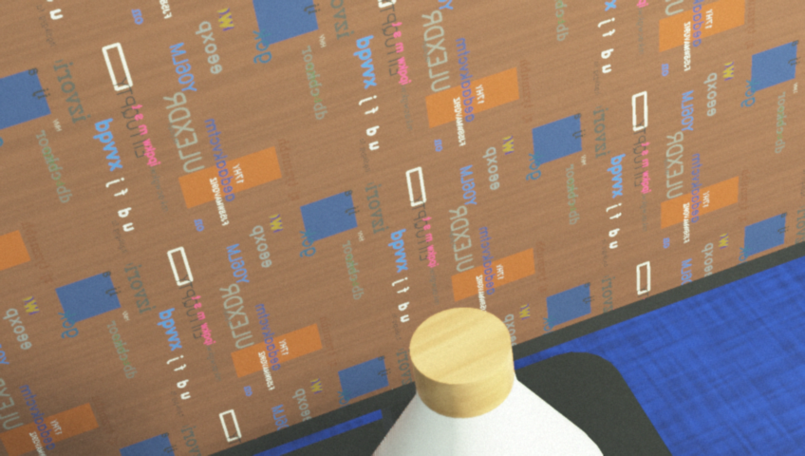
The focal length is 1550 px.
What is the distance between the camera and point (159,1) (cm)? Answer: ~51.8 cm
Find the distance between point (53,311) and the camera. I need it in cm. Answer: ~58.8 cm
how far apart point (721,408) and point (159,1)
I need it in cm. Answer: ~42.9 cm
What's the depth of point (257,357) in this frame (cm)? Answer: ~64.2 cm
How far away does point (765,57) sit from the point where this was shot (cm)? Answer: ~63.3 cm
